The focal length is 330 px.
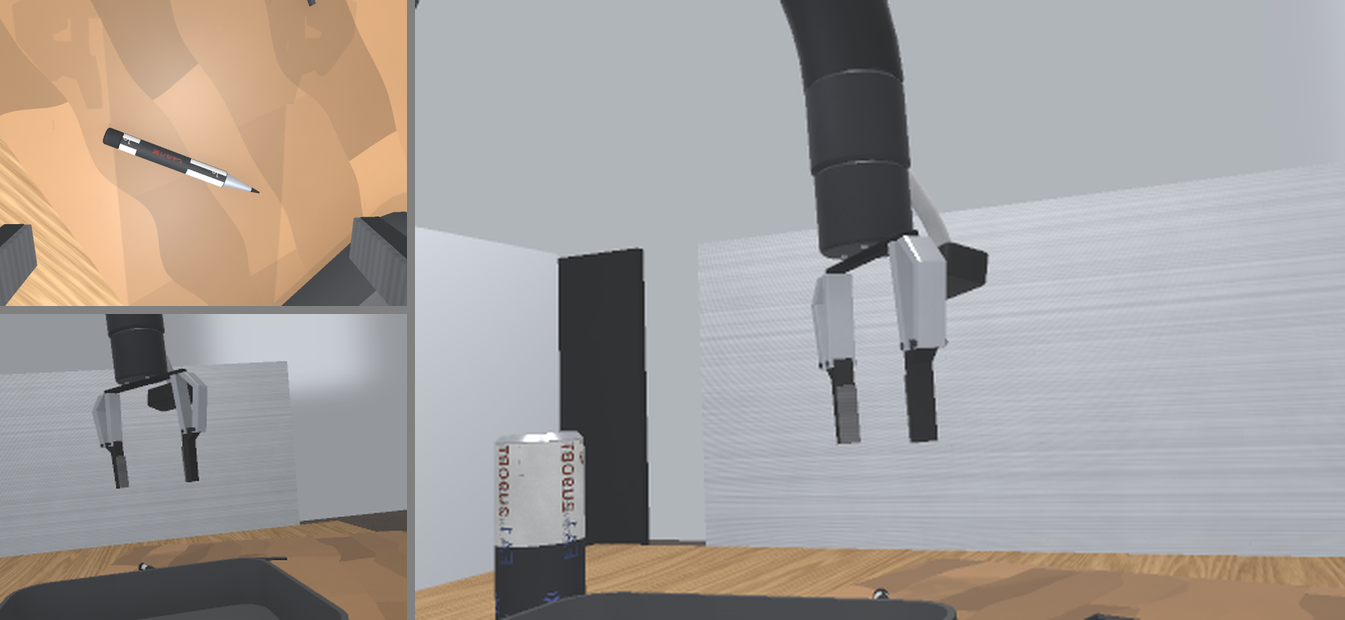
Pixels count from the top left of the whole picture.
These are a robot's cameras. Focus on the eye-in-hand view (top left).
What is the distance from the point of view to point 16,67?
0.658ft

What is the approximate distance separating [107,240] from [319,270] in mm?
156

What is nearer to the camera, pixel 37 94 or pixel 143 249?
pixel 37 94

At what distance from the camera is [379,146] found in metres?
0.227

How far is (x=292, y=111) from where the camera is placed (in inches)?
8.57

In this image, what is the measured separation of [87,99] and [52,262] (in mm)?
116

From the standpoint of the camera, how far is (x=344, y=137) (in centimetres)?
22.4

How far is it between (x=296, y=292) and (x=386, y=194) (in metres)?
0.097

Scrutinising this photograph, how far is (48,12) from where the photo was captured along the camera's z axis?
19.5 centimetres

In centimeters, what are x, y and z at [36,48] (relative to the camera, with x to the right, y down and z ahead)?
(-10.0, -6.2, 19.9)

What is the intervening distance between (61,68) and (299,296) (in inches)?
8.83

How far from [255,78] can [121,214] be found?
126mm

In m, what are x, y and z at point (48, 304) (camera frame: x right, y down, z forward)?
(-0.112, 0.109, 0.240)

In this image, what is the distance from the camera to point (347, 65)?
21.3 cm

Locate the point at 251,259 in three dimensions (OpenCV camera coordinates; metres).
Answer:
(0.035, 0.077, 0.240)

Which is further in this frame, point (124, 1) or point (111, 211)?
point (111, 211)

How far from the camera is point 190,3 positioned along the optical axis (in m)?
0.199

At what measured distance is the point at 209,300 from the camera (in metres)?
0.245

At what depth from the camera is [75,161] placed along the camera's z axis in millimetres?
216

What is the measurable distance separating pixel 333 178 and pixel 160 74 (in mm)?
136
